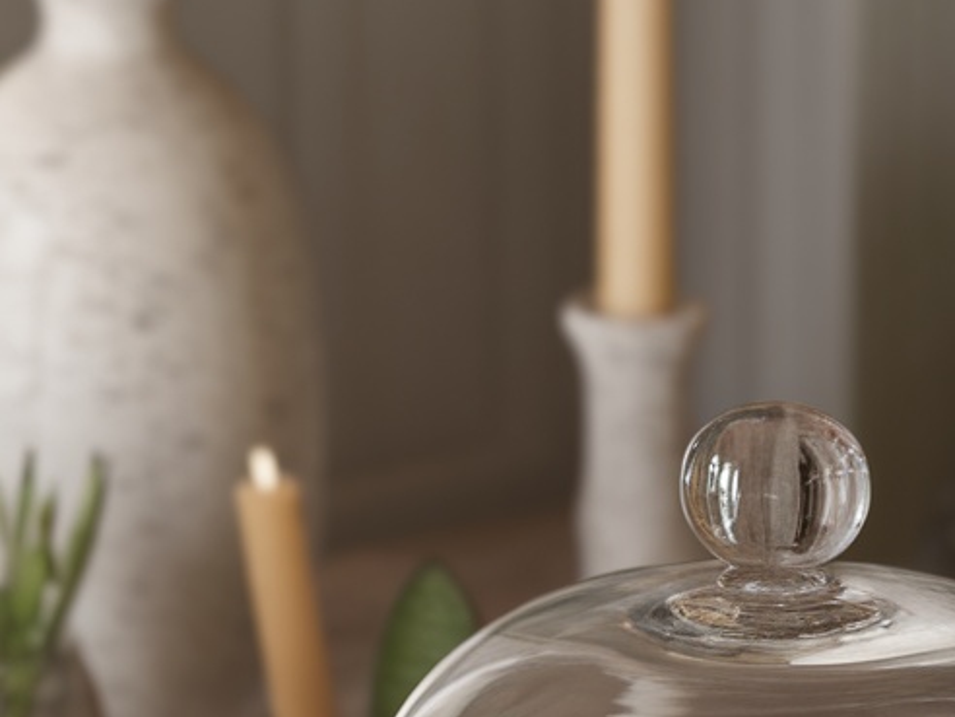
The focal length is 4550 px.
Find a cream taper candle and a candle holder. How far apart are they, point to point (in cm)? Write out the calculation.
Cream taper candle: at (635, 30), depth ≈ 132.9 cm
Candle holder: at (629, 434), depth ≈ 138.7 cm
Offset across the image ≈ 11.1 cm
Depth offset = 138.7 − 132.9 = 5.8 cm
Distance = √(offset across the image² + depth offset²) = √(11.1² + 5.8²) = 12.5 cm
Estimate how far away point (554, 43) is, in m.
1.78
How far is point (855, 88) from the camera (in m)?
1.68
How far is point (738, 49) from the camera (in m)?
1.76
